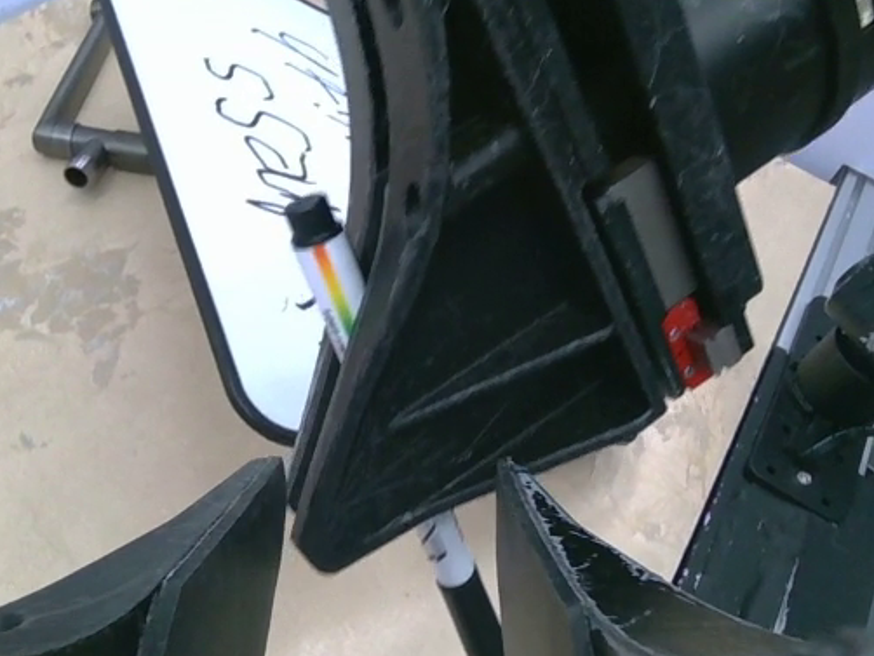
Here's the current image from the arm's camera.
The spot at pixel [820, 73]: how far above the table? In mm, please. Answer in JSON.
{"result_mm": 357}
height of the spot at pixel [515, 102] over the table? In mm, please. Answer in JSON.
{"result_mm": 356}
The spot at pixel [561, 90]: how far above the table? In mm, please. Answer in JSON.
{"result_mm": 359}
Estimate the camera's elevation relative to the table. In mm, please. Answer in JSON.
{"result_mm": 428}
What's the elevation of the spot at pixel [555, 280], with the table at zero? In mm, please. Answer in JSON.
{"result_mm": 321}
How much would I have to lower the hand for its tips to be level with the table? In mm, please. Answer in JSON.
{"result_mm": 292}
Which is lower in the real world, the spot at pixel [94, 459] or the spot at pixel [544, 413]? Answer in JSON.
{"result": "spot at pixel [94, 459]"}
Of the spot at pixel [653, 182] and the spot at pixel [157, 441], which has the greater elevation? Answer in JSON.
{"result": "spot at pixel [653, 182]"}
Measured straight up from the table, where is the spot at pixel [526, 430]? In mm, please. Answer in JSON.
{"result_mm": 295}
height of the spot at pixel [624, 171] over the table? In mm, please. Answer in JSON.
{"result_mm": 347}
